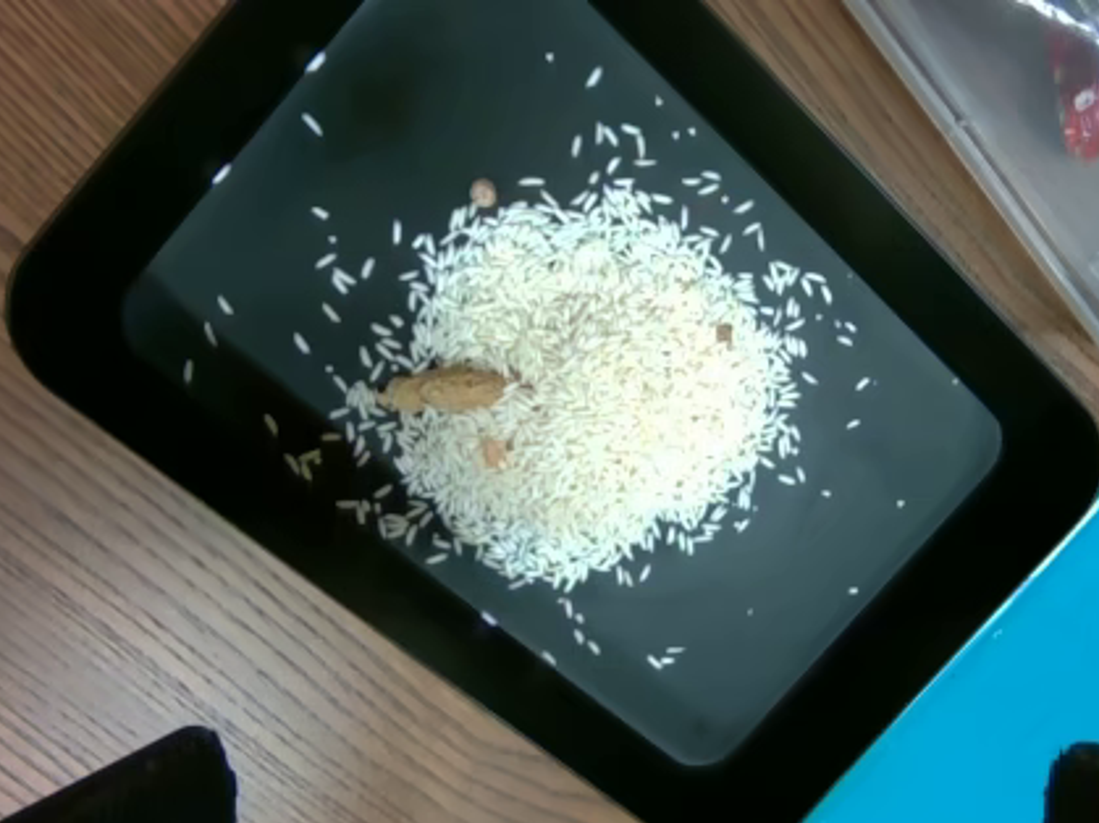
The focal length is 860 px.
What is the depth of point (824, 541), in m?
0.294
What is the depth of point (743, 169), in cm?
26.4
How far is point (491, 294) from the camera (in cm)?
26.0
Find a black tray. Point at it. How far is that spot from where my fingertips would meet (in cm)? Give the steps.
Where the fingertips would meet: pixel (633, 775), depth ≈ 9.5 cm
Black tray: pixel (719, 737), depth ≈ 30.5 cm
Ahead = object depth - fingertip depth = 30.5 - 9.5 = 21.0 cm
Right of the fingertips ≈ 2.9 cm
Down from the fingertips ≈ 6.1 cm
Total distance = sqrt(ahead^2 + right^2 + down^2) = sqrt(21.0^2 + 2.9^2 + 6.1^2) = 22.1 cm
